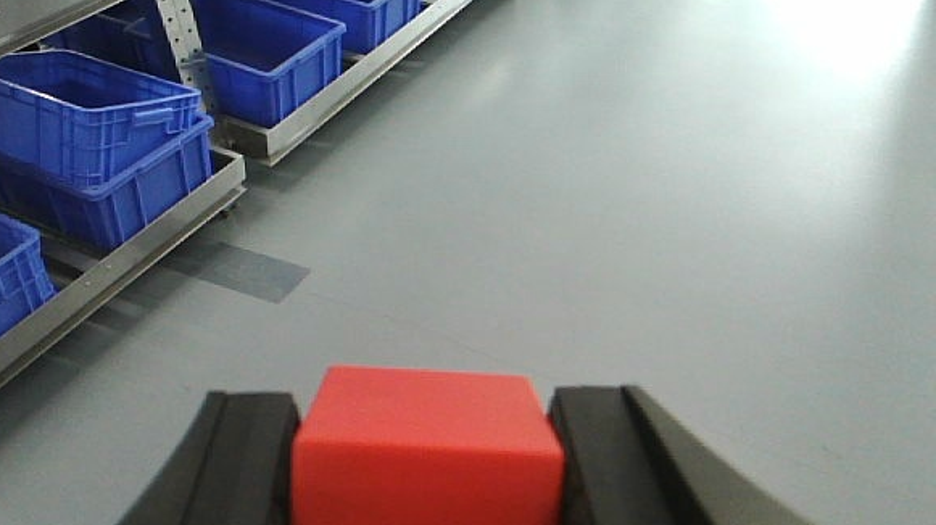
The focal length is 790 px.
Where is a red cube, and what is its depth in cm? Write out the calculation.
Pixel: (422, 503)
Endpoints: (290, 501), (559, 509)
Span in pixels = sqrt((559 - 290)^2 + (509 - 501)^2) = 269 px
Actual span: about 3.3 cm
Distance from the camera = focal length * actual span / span in pixels = 790 * 3.3 / 269 = 9.7 cm
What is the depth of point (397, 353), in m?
1.60
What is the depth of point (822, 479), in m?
1.23
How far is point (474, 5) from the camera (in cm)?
319.7
